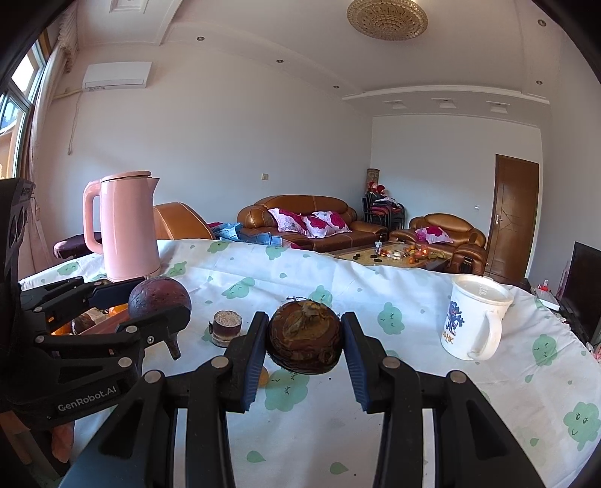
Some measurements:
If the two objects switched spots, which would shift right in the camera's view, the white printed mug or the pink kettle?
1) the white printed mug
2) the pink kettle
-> 2
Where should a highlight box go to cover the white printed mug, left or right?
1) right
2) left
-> 1
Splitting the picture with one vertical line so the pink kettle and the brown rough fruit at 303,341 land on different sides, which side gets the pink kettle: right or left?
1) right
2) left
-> 2
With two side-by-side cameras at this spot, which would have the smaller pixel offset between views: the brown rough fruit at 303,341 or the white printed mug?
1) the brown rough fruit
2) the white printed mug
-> 2
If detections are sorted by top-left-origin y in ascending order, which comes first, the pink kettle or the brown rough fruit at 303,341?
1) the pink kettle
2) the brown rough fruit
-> 1
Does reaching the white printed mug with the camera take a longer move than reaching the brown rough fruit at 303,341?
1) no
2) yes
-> 2
